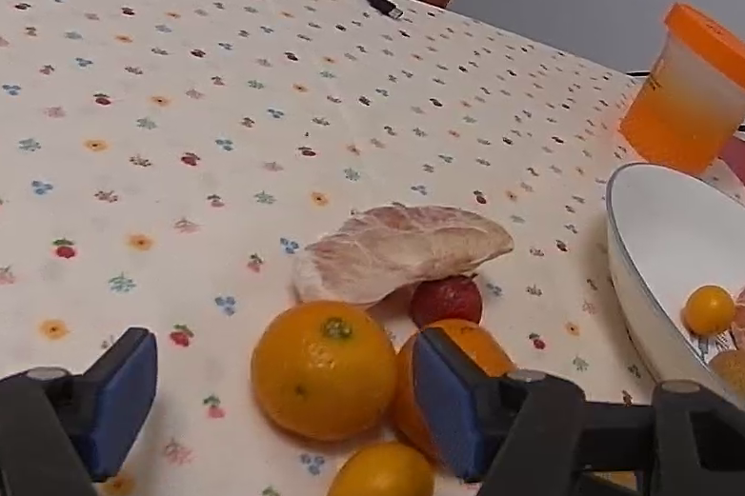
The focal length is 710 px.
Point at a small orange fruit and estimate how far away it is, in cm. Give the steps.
Pixel: (324, 362)
Endpoints: (251, 370), (396, 370)
Apparent span = 396 - 251 = 145 px
Physical span ≈ 3.8 cm
Depth = focal length · physical span / apparent span = 710 · 3.8 / 145 = 18.6 cm
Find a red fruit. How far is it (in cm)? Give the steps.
Pixel: (446, 297)
Endpoints: (411, 303), (481, 298)
Apparent span = √((481 - 411)² + (303 - 298)²) = 70 px
Physical span ≈ 2.4 cm
Depth = focal length · physical span / apparent span = 710 · 2.4 / 70 = 24.3 cm
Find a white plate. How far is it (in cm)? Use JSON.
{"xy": [678, 237], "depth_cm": 33.8}
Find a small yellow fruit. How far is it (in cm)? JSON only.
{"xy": [382, 490], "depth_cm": 15.9}
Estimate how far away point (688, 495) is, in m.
0.062
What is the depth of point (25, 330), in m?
0.178
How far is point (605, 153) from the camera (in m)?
0.428
